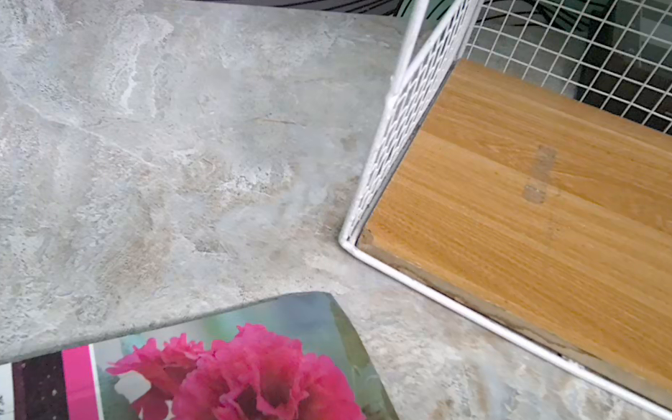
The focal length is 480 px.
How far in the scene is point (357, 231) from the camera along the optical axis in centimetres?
24.2

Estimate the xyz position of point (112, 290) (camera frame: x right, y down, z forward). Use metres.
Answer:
(-0.097, 0.033, 0.197)

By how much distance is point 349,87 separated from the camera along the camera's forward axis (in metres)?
0.330

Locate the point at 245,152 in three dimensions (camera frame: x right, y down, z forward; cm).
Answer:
(-5.2, -3.0, 26.9)

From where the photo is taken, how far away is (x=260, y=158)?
0.879ft

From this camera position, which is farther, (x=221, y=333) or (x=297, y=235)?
(x=297, y=235)

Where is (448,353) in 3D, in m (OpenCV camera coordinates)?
(0.046, 0.058, 0.211)

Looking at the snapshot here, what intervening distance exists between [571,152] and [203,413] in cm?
26.0

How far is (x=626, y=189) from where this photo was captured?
0.987 ft

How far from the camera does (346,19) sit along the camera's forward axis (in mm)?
395

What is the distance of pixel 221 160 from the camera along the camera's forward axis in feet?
0.860

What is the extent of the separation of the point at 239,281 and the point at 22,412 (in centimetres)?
9.5

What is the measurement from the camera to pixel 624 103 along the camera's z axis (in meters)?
0.369

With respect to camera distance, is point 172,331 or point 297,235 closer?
point 172,331

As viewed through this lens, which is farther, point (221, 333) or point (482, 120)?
point (482, 120)

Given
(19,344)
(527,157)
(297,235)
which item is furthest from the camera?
(527,157)

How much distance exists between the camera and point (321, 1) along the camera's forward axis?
42.1cm

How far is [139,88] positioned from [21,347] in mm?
166

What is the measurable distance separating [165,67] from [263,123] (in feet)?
0.265

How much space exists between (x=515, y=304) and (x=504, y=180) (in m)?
0.080

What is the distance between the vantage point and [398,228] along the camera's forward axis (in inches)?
9.51

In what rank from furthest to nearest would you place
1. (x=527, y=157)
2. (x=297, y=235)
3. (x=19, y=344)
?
(x=527, y=157), (x=297, y=235), (x=19, y=344)

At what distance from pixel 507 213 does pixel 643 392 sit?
94mm
